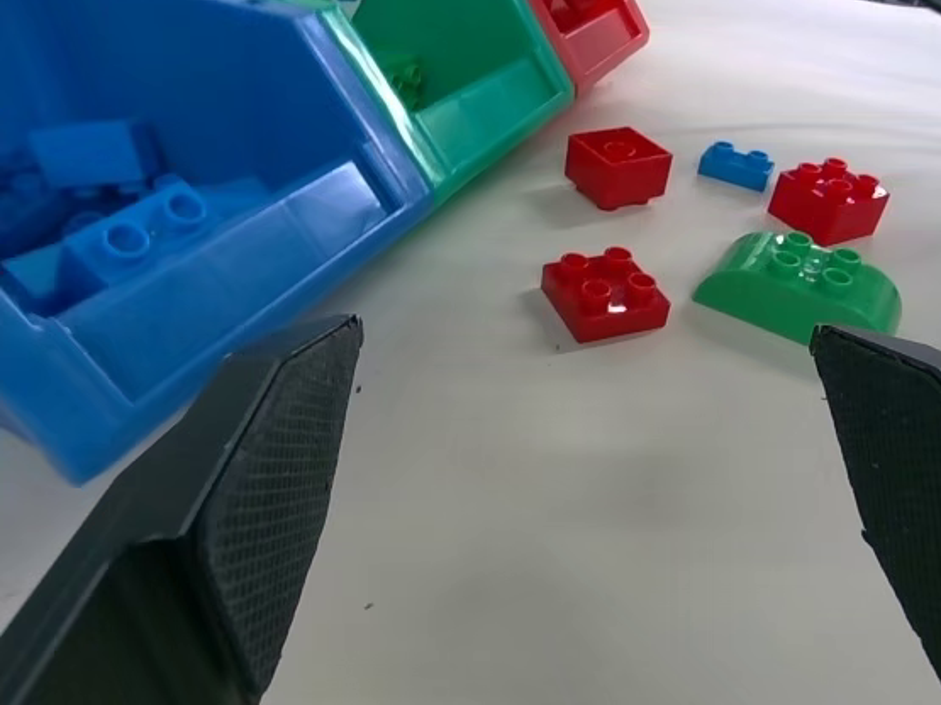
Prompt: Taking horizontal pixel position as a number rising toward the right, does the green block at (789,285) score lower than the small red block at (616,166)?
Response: No

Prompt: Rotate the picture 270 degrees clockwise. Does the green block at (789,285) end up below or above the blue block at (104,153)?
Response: Above

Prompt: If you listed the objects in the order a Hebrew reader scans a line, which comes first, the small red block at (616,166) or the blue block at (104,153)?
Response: The small red block

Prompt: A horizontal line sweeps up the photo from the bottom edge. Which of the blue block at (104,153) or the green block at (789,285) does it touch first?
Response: The green block

